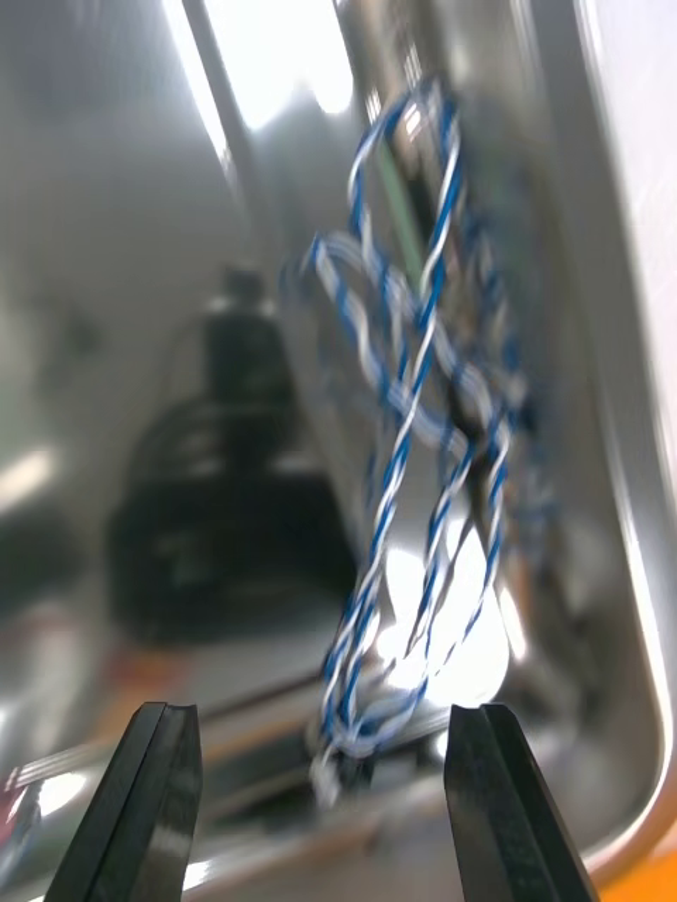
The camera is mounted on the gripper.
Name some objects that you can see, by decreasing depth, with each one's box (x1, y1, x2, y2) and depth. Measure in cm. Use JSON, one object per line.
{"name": "blue and white wire", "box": [307, 240, 467, 755], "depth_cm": 13.0}
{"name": "blue and white wire", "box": [323, 125, 458, 754], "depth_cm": 12.9}
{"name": "blue and white wire", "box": [348, 99, 511, 603], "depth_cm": 12.1}
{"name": "blue and white wire", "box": [346, 101, 472, 722], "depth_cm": 11.5}
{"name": "shiny metal tray", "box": [0, 0, 677, 901], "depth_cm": 10.7}

